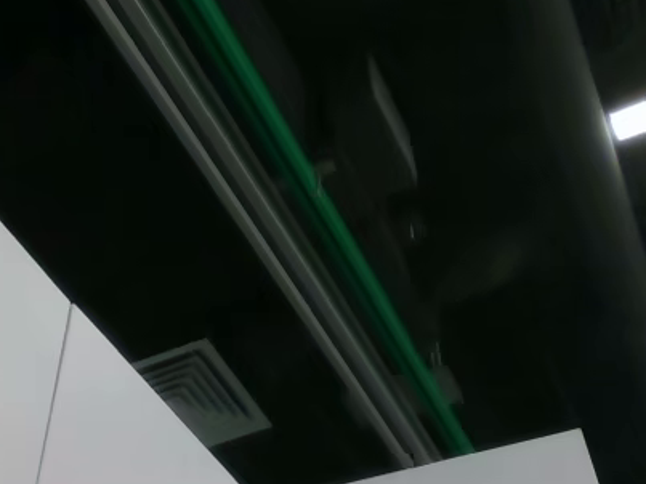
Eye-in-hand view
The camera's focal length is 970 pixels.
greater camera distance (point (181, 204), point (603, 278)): Point (603, 278)
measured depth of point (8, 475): 0.75m
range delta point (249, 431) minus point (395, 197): 0.47m
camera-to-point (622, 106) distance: 2.73m
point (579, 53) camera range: 2.54m
